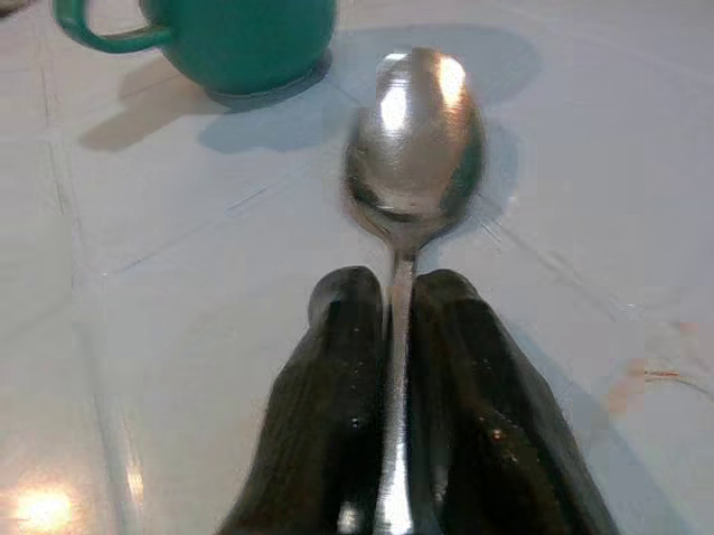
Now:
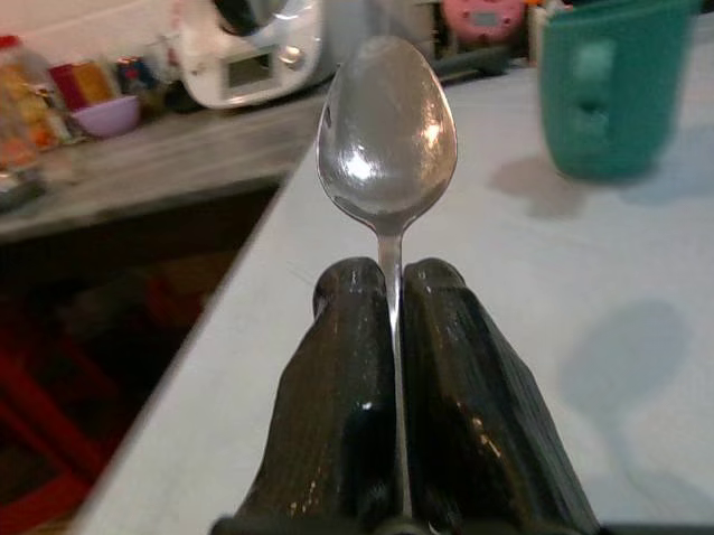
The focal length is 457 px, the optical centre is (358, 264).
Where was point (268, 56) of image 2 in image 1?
out of view
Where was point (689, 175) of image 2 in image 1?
[346, 87]
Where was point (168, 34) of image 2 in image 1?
out of view
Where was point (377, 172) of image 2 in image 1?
moved
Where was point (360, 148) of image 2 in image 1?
moved
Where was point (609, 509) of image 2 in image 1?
out of view
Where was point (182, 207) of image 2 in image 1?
out of view
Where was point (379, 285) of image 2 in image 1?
on the gripper
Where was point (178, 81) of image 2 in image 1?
out of view
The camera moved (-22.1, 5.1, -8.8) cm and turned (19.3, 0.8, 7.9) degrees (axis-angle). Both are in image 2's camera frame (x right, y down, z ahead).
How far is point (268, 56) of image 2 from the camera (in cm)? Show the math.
Same point in image 1: out of view, so can't triangulate
Estimated depth: about 82.6 cm
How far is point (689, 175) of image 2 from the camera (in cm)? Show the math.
Same point in image 1: (346, 87)
Lens distortion: small
With the camera's turn undone = (346, 87) rotated by (-19.3, -0.8, -7.9) degrees = (328, 252)
Parallax in x = 328 - 689 = -361 px
Pixels from centre = 328 - 358 = -30 px
Depth = (focal length * move right - pixels from centre * move ahead) / parallax = (457 * (-22.1) - (-30) * (-8.8)) / (-361) = (-10099.7 - 264) / (-361) = -10363.7 / (-361) = 28.7 cm
